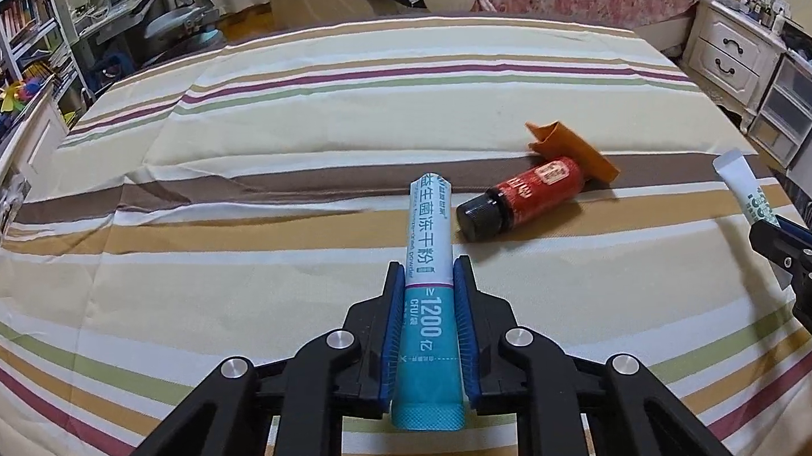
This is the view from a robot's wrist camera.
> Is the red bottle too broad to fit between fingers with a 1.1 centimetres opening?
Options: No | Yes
Yes
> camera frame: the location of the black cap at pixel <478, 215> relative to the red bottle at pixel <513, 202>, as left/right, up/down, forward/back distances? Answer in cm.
1.7 centimetres to the left, 0.6 centimetres down and 0.0 centimetres back
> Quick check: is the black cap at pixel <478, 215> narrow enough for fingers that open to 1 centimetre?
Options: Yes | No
No
